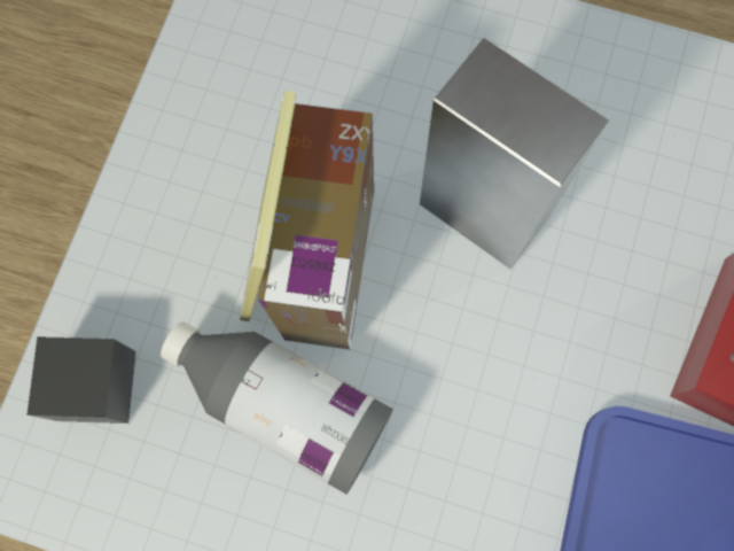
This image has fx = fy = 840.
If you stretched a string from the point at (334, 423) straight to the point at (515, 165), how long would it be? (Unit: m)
0.206

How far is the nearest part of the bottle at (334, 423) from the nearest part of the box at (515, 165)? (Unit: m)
0.142

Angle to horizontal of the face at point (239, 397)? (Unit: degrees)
23

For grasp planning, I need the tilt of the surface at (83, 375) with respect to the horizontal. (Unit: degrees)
0

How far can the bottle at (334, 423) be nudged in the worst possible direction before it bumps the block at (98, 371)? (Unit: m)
0.029

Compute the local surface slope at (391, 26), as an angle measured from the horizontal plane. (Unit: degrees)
0

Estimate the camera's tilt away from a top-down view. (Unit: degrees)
14

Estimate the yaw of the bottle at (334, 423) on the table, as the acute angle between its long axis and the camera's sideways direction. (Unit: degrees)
29

